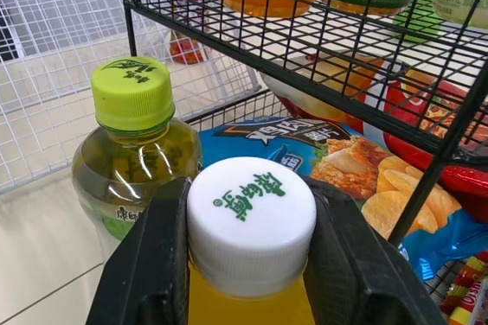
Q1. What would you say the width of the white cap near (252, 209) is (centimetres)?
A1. 2.8 centimetres

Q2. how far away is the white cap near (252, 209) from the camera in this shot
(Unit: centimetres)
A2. 7.8 centimetres

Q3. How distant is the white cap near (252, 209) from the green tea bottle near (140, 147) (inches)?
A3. 2.9 inches

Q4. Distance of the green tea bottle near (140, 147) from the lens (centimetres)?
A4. 13.9 centimetres

